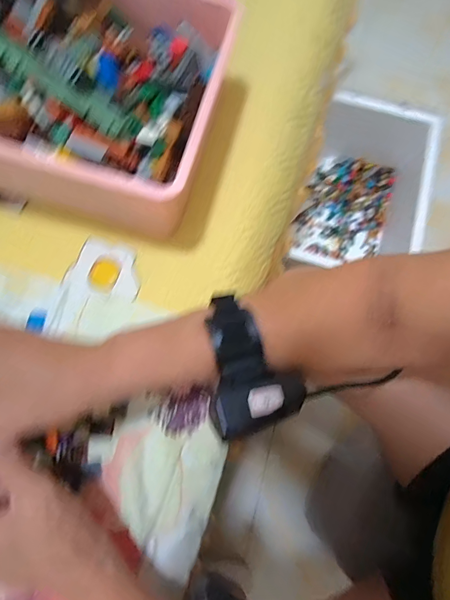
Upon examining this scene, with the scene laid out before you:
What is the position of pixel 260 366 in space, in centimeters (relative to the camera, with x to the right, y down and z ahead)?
(2.7, 4.9, 27.0)

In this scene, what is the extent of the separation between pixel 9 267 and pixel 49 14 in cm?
25.5

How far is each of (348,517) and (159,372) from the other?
0.433 metres

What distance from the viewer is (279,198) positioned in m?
0.456

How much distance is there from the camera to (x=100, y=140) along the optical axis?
325mm

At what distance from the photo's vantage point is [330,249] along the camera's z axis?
34.42 inches

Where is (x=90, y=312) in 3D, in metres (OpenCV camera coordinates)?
(-0.137, 0.012, 0.366)

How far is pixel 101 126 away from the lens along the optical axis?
32.3 centimetres

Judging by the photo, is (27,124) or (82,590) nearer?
(82,590)

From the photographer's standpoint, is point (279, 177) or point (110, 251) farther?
point (279, 177)

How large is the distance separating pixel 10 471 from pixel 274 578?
0.630 metres

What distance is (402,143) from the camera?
3.110 feet

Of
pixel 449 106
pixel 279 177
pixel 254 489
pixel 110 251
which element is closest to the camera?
pixel 110 251

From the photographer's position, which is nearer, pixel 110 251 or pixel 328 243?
pixel 110 251

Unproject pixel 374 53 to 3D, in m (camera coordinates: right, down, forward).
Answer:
(0.417, -0.685, 1.008)

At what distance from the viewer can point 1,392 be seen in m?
0.233

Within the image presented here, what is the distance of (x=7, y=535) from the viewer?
232 mm

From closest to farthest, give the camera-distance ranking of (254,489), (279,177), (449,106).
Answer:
(279,177) → (254,489) → (449,106)

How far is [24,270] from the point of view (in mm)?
380

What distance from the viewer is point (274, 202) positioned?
0.447 meters

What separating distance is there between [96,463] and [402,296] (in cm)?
29.0

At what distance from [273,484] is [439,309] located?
66.6 cm

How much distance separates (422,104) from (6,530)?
4.296ft
